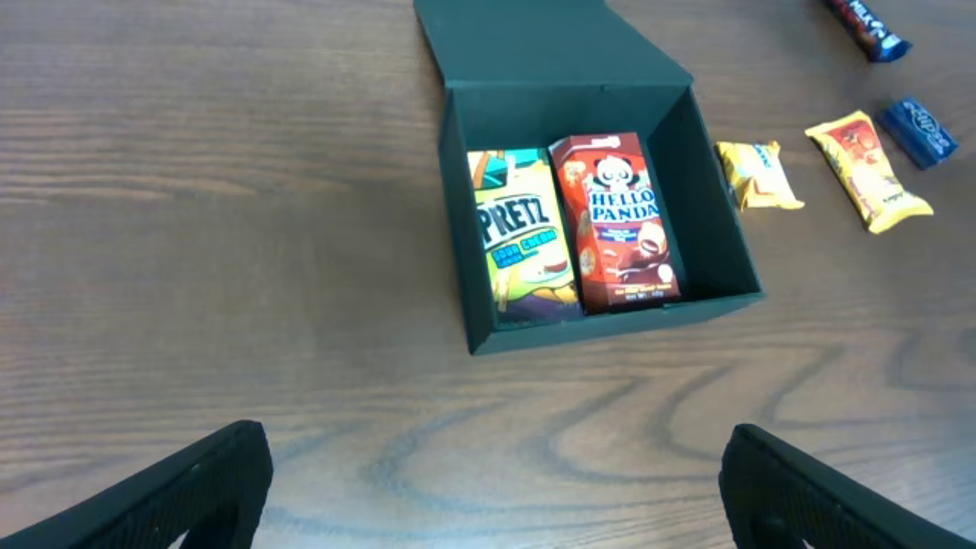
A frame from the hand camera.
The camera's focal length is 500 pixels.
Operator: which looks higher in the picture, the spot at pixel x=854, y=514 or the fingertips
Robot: the fingertips
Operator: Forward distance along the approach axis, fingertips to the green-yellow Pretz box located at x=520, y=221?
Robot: 28.6 cm
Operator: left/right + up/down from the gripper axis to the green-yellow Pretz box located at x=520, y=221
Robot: right by 2.2 cm, down by 5.7 cm
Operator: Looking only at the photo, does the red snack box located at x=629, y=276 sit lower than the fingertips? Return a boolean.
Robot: false
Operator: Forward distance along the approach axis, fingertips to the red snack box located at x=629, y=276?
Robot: 25.4 cm
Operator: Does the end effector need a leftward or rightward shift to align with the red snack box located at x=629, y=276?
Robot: right
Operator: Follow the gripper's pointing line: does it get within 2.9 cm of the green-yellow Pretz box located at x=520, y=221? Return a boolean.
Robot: false
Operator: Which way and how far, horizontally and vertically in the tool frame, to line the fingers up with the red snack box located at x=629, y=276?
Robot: right by 10.0 cm, down by 8.8 cm
